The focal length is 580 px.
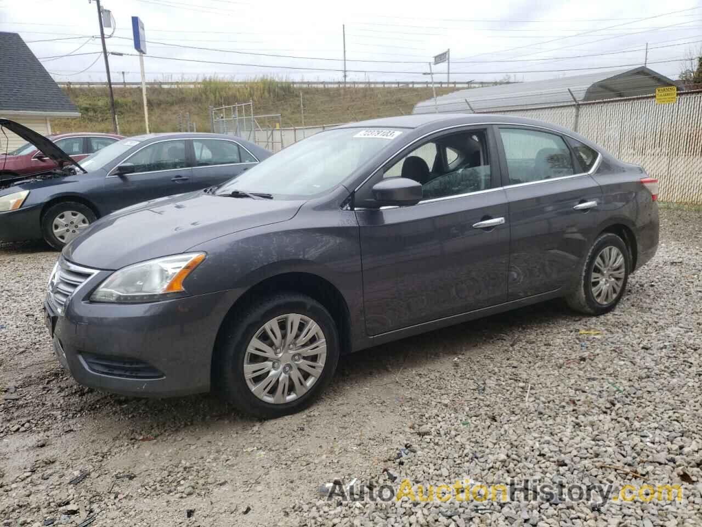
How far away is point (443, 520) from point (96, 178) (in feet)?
23.6

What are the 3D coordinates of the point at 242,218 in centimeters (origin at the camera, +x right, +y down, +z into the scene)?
(-61, -25, 325)

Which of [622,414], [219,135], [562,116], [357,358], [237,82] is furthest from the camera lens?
[237,82]

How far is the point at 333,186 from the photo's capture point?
11.8 feet

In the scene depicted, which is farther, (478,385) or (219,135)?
(219,135)

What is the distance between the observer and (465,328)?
187 inches

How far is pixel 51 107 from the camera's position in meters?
21.8

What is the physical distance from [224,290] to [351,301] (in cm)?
80

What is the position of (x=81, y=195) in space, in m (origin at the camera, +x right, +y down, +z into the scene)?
(-3.70, -0.94, 7.90)

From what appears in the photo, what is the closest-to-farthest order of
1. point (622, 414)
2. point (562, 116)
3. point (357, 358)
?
point (622, 414), point (357, 358), point (562, 116)

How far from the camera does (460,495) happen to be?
258 centimetres

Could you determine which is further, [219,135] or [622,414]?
[219,135]

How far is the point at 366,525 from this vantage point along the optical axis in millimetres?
2402

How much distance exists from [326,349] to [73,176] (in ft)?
20.4

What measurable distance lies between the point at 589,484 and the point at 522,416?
2.13 feet

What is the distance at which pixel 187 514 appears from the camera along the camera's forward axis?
251 cm

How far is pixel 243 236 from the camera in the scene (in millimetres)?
3105

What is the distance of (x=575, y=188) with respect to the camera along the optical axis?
14.7 feet

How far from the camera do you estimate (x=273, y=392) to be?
3217 mm

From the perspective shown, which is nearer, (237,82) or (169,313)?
(169,313)

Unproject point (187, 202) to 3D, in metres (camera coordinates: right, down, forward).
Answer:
(-1.10, -0.41, 3.89)

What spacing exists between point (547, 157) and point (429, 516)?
3.04m

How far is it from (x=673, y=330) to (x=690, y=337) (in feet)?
0.55
